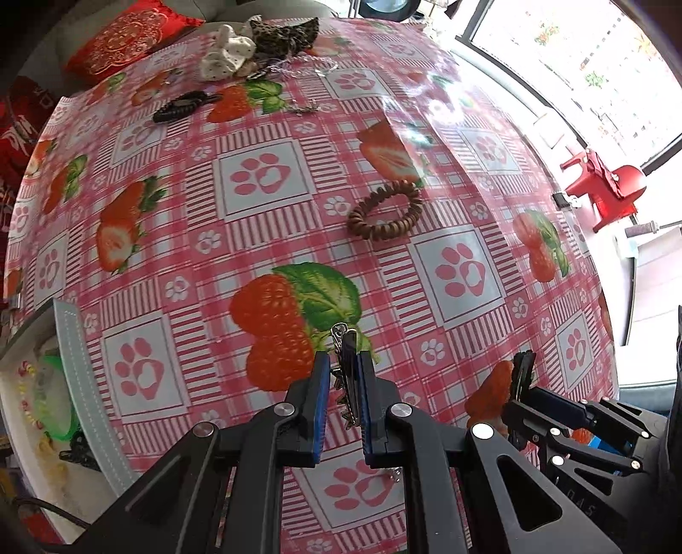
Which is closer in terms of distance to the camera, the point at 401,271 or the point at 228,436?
the point at 228,436

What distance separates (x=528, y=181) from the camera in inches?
9.45

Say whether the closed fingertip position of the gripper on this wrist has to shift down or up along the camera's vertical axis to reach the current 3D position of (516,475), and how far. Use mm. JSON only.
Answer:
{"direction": "down", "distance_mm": 17}

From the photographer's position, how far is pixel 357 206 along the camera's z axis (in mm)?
185

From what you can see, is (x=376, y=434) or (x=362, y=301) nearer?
(x=376, y=434)

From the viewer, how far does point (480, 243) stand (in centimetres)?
20.2

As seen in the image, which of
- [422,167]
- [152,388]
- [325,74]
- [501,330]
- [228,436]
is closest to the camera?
[228,436]

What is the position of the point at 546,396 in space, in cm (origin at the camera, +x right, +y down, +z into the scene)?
(14.9, 7.8, 13.9)

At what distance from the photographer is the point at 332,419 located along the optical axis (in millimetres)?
154

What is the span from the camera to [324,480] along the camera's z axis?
143 millimetres

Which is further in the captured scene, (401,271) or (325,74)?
(325,74)

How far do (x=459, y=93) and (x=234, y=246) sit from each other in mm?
360

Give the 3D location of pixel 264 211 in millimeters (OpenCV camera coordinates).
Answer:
(-58, -59, 182)

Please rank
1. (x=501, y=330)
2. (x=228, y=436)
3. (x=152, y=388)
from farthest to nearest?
1. (x=501, y=330)
2. (x=152, y=388)
3. (x=228, y=436)

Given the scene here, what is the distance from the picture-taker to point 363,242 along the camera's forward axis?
7.33 inches

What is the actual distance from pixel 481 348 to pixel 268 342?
0.15 metres

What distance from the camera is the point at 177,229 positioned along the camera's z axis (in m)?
0.17

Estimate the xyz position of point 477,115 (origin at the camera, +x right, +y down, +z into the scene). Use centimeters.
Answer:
(17.7, -23.3, 25.8)

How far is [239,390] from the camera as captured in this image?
5.91 inches

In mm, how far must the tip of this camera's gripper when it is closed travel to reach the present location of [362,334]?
42

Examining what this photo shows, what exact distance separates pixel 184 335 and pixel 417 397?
16.4 cm

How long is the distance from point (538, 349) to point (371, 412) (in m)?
0.20

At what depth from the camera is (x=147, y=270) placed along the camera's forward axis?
157 mm

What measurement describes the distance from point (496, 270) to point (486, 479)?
7.49 inches

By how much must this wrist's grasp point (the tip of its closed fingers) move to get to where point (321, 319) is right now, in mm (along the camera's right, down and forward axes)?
(-14, -16, 38)

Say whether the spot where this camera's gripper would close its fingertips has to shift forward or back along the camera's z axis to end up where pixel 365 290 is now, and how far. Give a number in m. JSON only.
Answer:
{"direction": "forward", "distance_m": 0.047}

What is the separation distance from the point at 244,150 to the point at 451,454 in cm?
24.5
